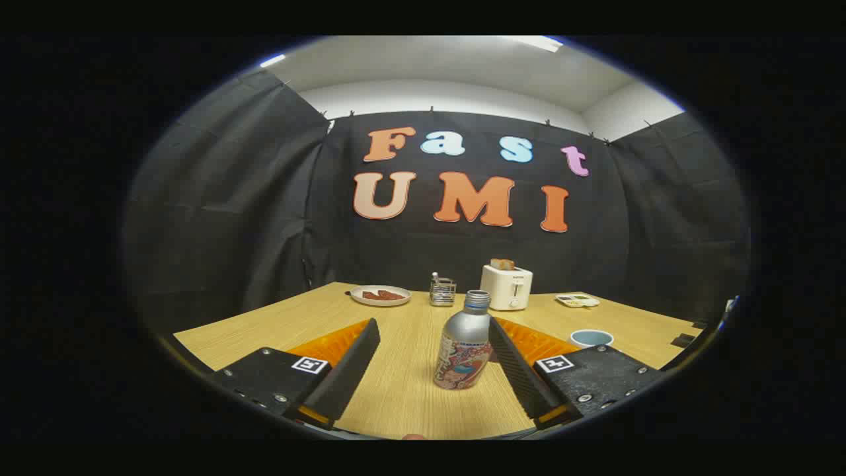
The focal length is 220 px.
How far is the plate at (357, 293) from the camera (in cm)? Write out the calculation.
Actual size ≈ 20.9 cm
Opposite edges: (349, 294), (410, 297)
Size in the image = √((410 - 349)² + (297 - 294)²) = 61 px
Depth = focal length · actual size / size in the image = 220 · 20.9 / 61 = 75.4 cm
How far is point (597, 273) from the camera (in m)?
0.783
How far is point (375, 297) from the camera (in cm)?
69.8
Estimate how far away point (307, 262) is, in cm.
89.8
